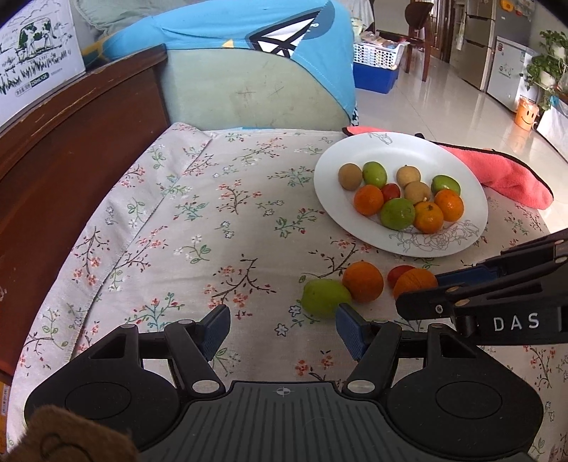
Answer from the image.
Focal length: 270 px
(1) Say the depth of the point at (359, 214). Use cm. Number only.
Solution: 25.4
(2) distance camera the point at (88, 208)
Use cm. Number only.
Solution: 23.8
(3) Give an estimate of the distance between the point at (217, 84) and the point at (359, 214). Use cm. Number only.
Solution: 31.7
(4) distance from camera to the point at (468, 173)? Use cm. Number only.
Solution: 27.0
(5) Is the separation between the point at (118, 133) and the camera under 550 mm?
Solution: Yep
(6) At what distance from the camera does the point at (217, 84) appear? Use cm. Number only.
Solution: 36.7
